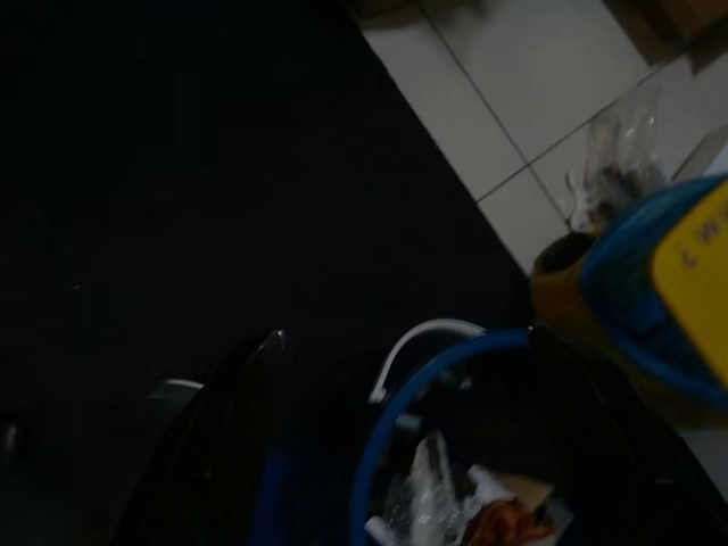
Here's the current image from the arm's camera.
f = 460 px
(1) At what distance from the camera does the point at <622, 49> appear? Use a full sentence.
Solution: In camera coordinates, the point at <622, 49> has a depth of 30.7 inches.
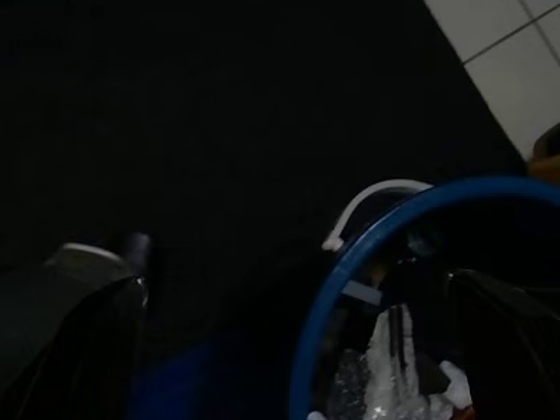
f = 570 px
(2) At what distance from the camera does the point at <336, 62> appear? Use a full sentence.
Solution: In camera coordinates, the point at <336, 62> has a depth of 25.1 inches.
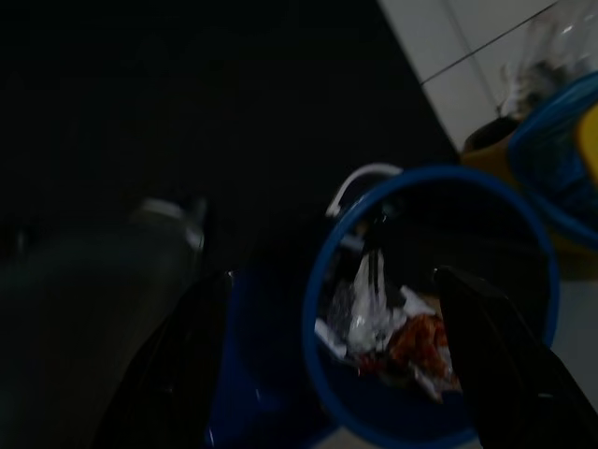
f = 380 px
(3) At what distance from the camera does the blue-rimmed bucket at <431, 308> appear? Use a full sentence.
Solution: In camera coordinates, the blue-rimmed bucket at <431, 308> has a depth of 15.6 inches.
